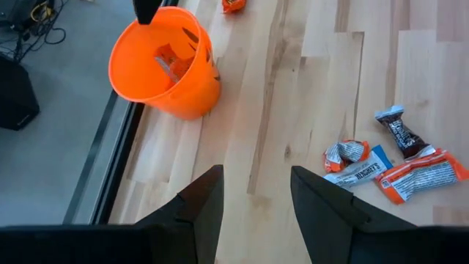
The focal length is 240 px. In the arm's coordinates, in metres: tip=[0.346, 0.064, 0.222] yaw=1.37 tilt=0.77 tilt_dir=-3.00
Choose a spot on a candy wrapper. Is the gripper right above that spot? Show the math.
Candy wrapper: pixel (435, 171)
Spot straight below the gripper: (298, 206)
Offset right in the image ≈ 0.155 m
Offset up in the image ≈ 0.032 m
Image right, in the arm's axes = (cos(yaw), sin(yaw)) = (cos(1.37), sin(1.37)) = (0.199, 0.980)
Image up, in the arm's axes = (-sin(yaw), cos(yaw)) = (-0.980, 0.199)
Move = offset right × image right + offset up × image up = 0.155 × (0.199, 0.980) + 0.032 × (-0.980, 0.199) = (-0.001, 0.158) m
Goal = tip + move = (0.346, 0.064) + (-0.001, 0.158) = (0.345, 0.222) m
Distance to move = √((-0.001)² + 0.158²) = 0.158 m
Lined up (within 0.02 m)? 0.158 ≥ 0.02, so no
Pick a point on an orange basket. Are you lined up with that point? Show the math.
Orange basket: pixel (174, 35)
Spot straight below the gripper: (298, 206)
Offset right in the image ≈ -0.161 m
Offset up in the image ≈ 0.259 m
Image right, in the arm's axes = (cos(yaw), sin(yaw)) = (cos(1.37), sin(1.37)) = (0.199, 0.980)
Image up, in the arm's axes = (-sin(yaw), cos(yaw)) = (-0.980, 0.199)
Move = offset right × image right + offset up × image up = -0.161 × (0.199, 0.980) + 0.259 × (-0.980, 0.199) = (-0.286, -0.106) m
Goal = tip + move = (0.346, 0.064) + (-0.286, -0.106) = (0.060, -0.042) m
Distance to move = √((-0.286)² + (-0.106)²) = 0.305 m
Lined up (within 0.02 m)? 0.305 ≥ 0.02, so no
